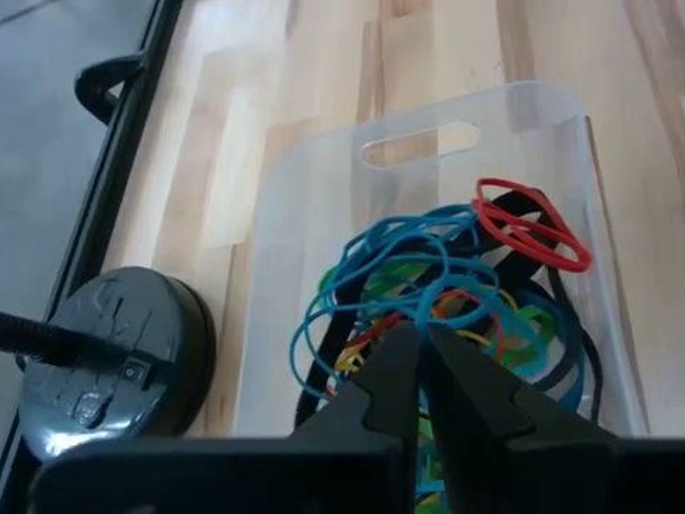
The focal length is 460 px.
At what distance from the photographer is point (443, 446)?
0.084m

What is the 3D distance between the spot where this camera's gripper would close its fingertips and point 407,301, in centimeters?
8.7

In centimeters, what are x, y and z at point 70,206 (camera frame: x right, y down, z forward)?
(-115.7, -21.6, 206.1)

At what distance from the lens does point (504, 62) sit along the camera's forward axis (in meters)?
0.287

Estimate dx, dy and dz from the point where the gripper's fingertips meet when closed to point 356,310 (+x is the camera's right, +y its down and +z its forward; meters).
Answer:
(-0.013, 0.003, 0.096)

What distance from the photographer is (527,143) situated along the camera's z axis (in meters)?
0.257

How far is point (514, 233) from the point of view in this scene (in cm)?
17.9

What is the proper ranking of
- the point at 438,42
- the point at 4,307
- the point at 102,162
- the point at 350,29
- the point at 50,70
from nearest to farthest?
1. the point at 438,42
2. the point at 350,29
3. the point at 102,162
4. the point at 4,307
5. the point at 50,70

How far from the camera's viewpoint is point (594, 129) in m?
0.242

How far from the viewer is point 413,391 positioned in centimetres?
7.1

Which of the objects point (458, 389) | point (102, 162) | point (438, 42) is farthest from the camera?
point (102, 162)

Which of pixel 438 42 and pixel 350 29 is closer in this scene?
pixel 438 42

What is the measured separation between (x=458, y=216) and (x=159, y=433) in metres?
0.206

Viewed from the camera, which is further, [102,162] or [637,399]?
[102,162]

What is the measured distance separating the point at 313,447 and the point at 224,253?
30.2 cm

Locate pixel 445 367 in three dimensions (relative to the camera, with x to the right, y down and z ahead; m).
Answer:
(0.018, 0.019, 0.080)

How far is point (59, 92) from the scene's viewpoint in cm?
254.7

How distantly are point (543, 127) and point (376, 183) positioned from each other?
104 mm

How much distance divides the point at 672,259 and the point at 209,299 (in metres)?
0.268

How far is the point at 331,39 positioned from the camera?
1.212 feet

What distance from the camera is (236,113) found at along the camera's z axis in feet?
1.259

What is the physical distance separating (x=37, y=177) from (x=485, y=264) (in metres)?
2.584

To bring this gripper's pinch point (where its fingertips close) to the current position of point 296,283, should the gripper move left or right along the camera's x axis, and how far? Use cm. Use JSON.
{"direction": "left", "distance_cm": 4.7}

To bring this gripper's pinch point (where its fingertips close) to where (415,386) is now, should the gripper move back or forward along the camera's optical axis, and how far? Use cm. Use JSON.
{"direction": "back", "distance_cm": 3.5}

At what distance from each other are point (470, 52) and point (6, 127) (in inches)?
119.86

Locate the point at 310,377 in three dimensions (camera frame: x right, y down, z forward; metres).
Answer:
(-0.014, 0.052, 0.201)

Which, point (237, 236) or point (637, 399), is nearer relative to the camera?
point (637, 399)
